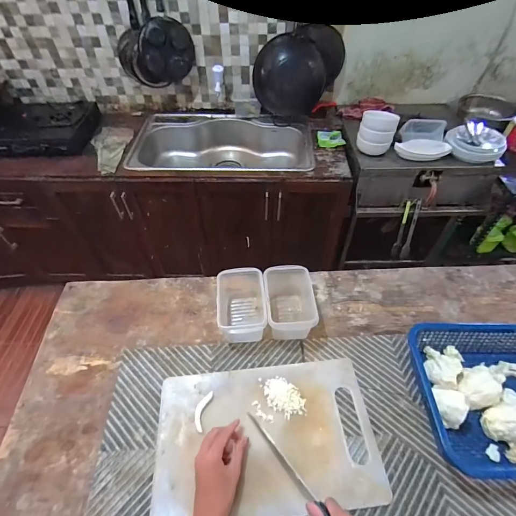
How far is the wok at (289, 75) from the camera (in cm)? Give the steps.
Endpoints: (290, 32), (290, 118)
Real span ~ 38.8 cm
Span in the image = 118 - 32 = 86 px
Focal length ~ 310 px
Distance = focal length * real span / span in the image = 310 * 38.8 / 86 = 139.9 cm
